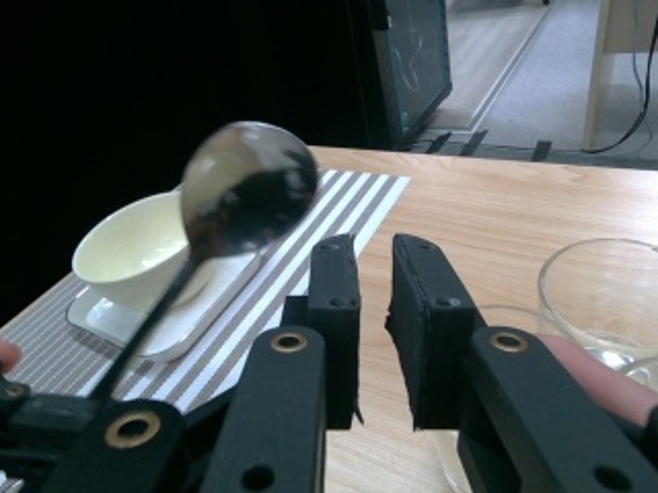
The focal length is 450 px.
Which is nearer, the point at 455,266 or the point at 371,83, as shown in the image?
the point at 455,266

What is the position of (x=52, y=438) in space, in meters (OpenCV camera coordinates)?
(-0.095, 0.066, 0.153)

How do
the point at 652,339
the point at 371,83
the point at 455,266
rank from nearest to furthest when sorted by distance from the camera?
the point at 652,339
the point at 455,266
the point at 371,83

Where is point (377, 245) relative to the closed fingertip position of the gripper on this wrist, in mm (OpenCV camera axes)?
(33, -7, 291)

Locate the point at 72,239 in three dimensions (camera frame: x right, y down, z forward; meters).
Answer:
(-0.571, -0.016, 1.001)

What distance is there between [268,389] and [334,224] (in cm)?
38.5

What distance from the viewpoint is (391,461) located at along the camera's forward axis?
255 millimetres

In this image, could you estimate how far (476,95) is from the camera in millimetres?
2059

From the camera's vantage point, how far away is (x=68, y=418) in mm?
157

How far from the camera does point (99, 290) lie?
0.35 meters

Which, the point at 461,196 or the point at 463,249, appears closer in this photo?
the point at 463,249

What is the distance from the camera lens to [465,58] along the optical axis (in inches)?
95.75

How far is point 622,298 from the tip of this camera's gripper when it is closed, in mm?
200

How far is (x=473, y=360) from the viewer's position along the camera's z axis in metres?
0.07

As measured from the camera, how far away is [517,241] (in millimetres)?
365

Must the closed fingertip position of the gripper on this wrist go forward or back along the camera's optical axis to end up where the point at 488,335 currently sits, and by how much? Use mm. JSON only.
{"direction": "back", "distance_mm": 39}

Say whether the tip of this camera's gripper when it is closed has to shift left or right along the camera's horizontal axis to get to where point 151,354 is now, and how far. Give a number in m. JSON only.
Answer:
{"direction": "left", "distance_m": 0.148}

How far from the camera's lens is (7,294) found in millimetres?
891

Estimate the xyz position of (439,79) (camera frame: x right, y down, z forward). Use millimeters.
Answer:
(470, -715, 1892)

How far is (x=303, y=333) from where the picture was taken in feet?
0.23

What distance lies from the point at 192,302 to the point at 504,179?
12.47 inches

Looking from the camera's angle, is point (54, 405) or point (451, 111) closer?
point (54, 405)

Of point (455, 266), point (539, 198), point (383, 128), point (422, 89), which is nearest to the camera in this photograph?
point (455, 266)

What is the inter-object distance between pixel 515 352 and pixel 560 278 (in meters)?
0.19

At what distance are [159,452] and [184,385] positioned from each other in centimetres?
30.7

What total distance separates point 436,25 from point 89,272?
178.8 cm

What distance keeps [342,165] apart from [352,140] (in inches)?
42.18
